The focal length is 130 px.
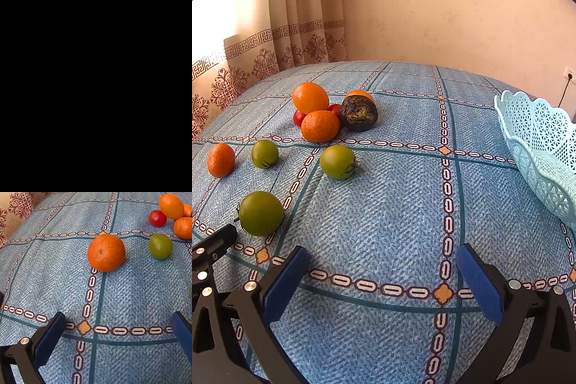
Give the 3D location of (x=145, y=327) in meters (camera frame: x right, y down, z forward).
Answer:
(0.041, 0.035, 0.104)

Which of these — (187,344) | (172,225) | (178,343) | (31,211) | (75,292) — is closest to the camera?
(187,344)

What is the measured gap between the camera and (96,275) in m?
0.14

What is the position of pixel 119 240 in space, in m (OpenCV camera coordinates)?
(0.023, -0.047, 0.123)

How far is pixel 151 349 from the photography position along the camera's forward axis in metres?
0.09

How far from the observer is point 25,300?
0.14 m

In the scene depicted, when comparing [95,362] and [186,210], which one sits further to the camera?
[186,210]

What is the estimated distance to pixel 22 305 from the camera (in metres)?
0.14

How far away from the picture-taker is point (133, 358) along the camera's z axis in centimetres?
9.2

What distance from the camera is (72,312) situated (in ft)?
0.41

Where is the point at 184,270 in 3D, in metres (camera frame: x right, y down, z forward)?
(0.102, -0.020, 0.125)

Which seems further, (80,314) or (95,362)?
(80,314)

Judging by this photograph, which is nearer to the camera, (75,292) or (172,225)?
(75,292)

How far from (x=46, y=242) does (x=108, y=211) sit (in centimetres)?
12.4

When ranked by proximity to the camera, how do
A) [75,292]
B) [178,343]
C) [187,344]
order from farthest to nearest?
[75,292] → [178,343] → [187,344]

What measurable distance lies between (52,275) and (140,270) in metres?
0.10

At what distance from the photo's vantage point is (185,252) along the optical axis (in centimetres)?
13.8

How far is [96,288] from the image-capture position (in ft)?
0.43

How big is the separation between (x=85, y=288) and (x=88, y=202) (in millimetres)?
217

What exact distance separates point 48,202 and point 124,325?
37.2 cm

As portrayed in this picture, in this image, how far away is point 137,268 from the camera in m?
0.13

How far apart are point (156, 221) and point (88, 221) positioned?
0.371 ft

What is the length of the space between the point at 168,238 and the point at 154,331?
10.3cm
